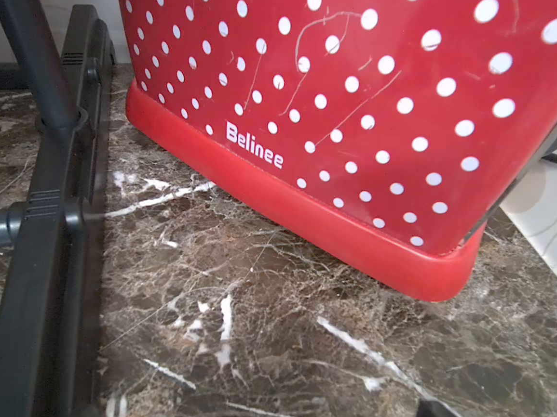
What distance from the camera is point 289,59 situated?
15.9cm

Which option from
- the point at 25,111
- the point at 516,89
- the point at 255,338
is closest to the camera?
the point at 516,89

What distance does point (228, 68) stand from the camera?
181mm

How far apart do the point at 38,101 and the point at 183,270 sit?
0.133 meters

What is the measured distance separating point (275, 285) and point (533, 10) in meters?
0.157

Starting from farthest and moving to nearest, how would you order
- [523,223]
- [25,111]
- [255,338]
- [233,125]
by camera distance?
1. [523,223]
2. [25,111]
3. [233,125]
4. [255,338]

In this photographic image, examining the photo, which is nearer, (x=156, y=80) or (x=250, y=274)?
(x=250, y=274)

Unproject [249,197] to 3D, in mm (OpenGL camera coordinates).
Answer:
(-20, 6, -217)

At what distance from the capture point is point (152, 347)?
0.162m

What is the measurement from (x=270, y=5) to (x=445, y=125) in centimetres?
9.0

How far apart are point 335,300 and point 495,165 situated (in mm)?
105

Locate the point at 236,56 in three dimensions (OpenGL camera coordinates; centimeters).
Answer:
(-2.3, 7.4, -17.4)

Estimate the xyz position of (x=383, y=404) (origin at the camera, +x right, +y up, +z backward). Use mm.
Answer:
(53, -94, -162)

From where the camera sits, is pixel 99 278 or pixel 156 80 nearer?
pixel 99 278

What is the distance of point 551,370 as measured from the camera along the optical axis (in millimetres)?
188

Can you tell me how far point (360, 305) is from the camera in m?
0.198

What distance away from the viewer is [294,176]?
0.194 meters

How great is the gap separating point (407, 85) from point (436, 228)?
2.67 inches

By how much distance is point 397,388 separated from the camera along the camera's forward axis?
16.8cm

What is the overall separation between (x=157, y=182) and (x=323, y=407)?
0.181 m

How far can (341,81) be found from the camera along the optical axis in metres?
0.150

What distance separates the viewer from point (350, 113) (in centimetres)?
15.6

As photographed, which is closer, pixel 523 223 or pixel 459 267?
pixel 459 267
